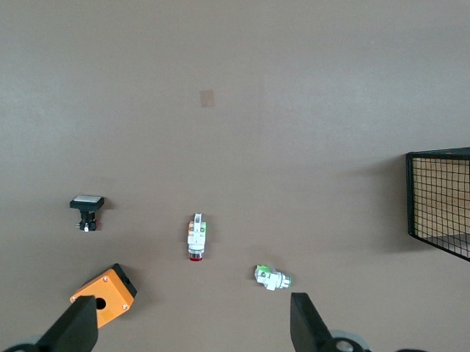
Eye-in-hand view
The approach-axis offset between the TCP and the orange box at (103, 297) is 15 in.
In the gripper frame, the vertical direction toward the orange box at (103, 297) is down.
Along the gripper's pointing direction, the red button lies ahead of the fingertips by 16 in.
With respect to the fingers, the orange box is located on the left.
